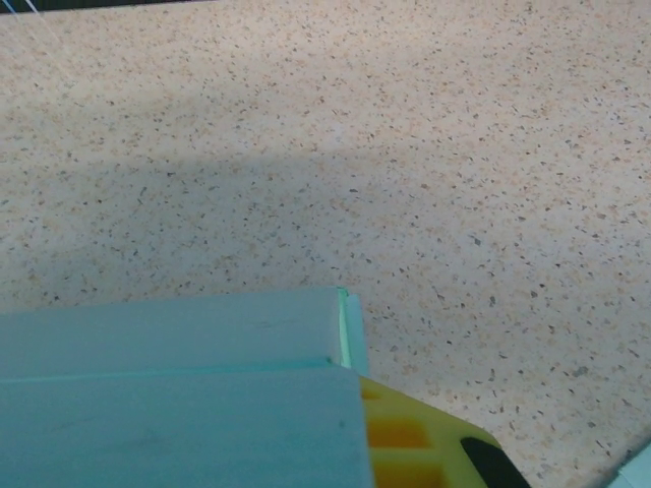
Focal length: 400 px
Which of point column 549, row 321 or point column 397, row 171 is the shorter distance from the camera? Point column 549, row 321.
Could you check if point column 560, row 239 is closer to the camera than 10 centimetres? No.
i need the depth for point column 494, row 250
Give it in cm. 20.2 centimetres.
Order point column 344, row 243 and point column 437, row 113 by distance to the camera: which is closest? Point column 344, row 243.
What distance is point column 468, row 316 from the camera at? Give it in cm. 18.9 centimetres.
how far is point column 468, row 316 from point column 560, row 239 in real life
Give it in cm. 6.6 centimetres.
